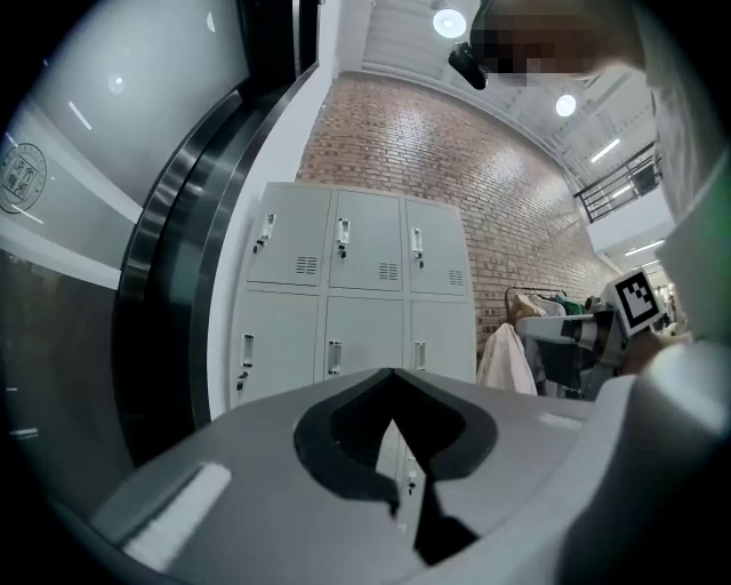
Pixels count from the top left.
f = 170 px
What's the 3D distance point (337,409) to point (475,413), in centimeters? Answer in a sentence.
I'd say 5.4 centimetres.
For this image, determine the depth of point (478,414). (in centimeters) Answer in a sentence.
I'd estimate 4.9 centimetres.
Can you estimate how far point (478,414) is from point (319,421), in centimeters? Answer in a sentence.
It comes to 5.9 centimetres.
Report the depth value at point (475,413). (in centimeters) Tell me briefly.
5.0 centimetres or so.
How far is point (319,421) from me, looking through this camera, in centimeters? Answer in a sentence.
I'd estimate 5.2 centimetres.
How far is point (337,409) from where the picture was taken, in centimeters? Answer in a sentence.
Its depth is about 6.0 centimetres.
